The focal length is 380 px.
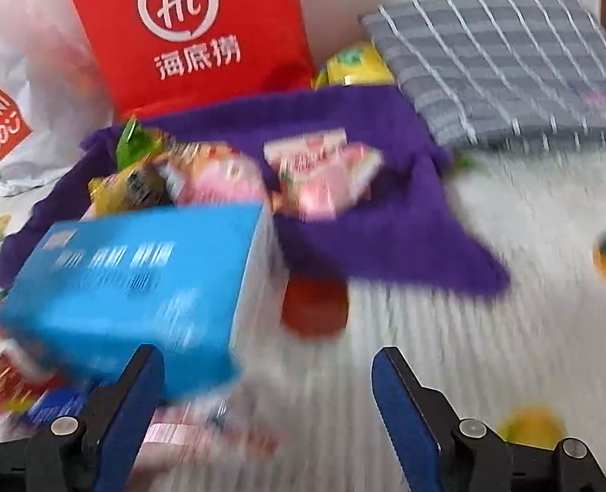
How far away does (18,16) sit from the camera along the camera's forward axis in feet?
0.920

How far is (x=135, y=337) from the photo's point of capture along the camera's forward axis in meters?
0.143

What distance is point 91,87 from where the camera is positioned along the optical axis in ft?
1.254

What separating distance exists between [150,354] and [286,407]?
8.8 cm

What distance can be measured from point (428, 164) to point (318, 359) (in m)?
0.142

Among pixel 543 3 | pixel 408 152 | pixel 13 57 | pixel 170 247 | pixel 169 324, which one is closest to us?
pixel 169 324

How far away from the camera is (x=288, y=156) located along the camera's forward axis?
292mm

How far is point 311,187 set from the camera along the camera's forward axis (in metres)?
0.236

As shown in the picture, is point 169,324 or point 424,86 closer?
point 169,324

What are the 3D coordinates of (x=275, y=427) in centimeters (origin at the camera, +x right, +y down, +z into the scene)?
(-1.1, 8.4, 16.1)

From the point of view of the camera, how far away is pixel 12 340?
0.169 meters

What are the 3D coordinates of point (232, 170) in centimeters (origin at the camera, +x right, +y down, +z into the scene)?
(-4.4, -4.8, 23.4)

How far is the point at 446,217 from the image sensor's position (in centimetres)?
19.3

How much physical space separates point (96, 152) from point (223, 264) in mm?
304

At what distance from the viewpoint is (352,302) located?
0.207m

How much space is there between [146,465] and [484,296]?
0.197m

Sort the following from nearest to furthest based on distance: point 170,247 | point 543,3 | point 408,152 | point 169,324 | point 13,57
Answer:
point 169,324, point 170,247, point 408,152, point 13,57, point 543,3

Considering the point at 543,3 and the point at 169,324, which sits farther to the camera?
the point at 543,3

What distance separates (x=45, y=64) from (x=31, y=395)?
36.3 centimetres

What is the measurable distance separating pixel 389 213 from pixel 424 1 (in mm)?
333

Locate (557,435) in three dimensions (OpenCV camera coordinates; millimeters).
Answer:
(119, 85, 129)

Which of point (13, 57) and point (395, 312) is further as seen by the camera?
point (13, 57)

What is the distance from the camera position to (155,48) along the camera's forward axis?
33.8cm
